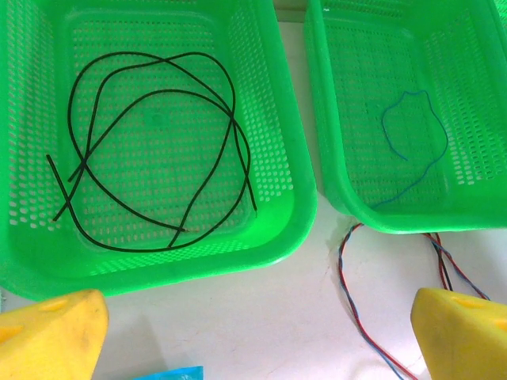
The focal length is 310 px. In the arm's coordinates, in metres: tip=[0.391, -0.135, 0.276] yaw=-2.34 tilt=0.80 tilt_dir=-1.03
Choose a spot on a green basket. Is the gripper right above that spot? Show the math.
Green basket: at (155, 158)
Going straight down, the gripper lands at: (197, 294)
Error right in the image ≈ -0.054 m
Error up in the image ≈ 0.147 m
Image right, in the arm's axes = (cos(yaw), sin(yaw)) = (cos(-2.34), sin(-2.34)) = (-0.696, -0.718)
Image up, in the arm's axes = (-sin(yaw), cos(yaw)) = (0.718, -0.696)
Move = error right · image right + error up · image up = -0.054 · (-0.696, -0.718) + 0.147 · (0.718, -0.696) = (0.143, -0.064) m
New position = tip + move = (0.391, -0.135) + (0.143, -0.064) = (0.534, -0.199) m
Distance to move = √(0.143² + (-0.064)²) = 0.157 m
Lined up (within 0.02 m)? 0.157 ≥ 0.02, so no
